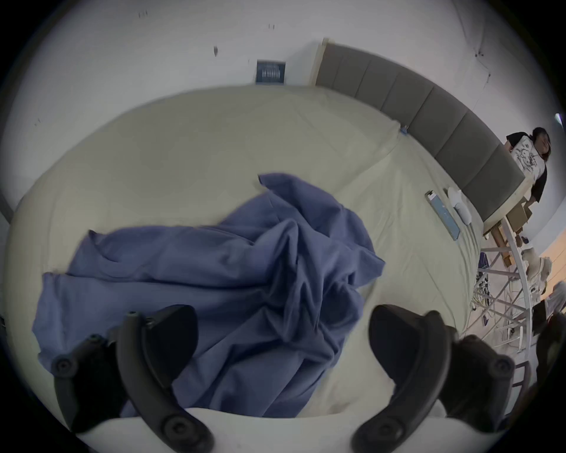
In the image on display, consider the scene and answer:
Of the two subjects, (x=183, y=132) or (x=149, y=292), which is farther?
(x=183, y=132)

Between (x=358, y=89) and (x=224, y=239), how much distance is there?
86.5 cm

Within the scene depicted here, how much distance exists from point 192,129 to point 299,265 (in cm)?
35.9

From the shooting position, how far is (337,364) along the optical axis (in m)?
0.127

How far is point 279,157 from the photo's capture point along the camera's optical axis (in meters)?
0.266

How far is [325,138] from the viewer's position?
331 millimetres

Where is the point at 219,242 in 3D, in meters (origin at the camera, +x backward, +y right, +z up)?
(-0.129, -0.052, -0.013)

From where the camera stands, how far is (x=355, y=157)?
0.312m

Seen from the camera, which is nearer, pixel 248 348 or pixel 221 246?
pixel 248 348

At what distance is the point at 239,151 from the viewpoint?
260mm

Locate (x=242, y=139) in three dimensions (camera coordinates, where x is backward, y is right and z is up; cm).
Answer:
(-28.1, -7.6, 16.5)

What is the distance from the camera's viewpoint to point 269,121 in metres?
0.335

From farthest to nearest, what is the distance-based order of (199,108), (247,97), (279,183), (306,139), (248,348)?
1. (247,97)
2. (199,108)
3. (306,139)
4. (279,183)
5. (248,348)

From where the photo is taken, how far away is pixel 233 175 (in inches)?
9.00

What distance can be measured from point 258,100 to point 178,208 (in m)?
0.447

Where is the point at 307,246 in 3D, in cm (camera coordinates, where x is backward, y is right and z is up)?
(-11.4, 1.7, -1.4)

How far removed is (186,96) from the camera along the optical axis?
44.0 centimetres

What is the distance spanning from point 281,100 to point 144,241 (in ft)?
1.778

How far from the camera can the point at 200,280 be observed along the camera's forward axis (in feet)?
0.402

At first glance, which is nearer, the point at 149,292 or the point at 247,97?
the point at 149,292

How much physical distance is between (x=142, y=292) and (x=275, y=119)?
0.410 metres

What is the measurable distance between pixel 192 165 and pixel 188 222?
4.30 inches

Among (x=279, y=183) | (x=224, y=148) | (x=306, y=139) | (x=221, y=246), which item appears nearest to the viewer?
(x=221, y=246)
